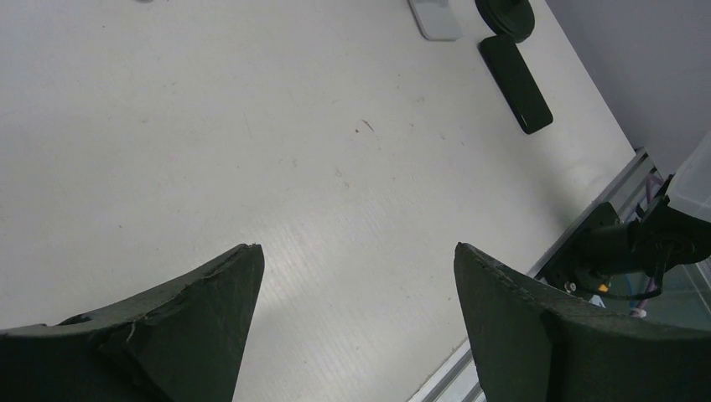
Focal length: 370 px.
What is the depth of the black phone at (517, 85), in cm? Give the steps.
Real size: about 14.3 cm
Edge pixels: (492, 37), (540, 128)
Apparent size = sqrt((540 - 492)^2 + (128 - 37)^2) = 103 px
Distance from the camera = focal length * real size / apparent size = 370 * 14.3 / 103 = 51.4 cm
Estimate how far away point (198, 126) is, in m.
0.294
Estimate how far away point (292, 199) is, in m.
0.314
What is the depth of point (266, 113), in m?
0.325
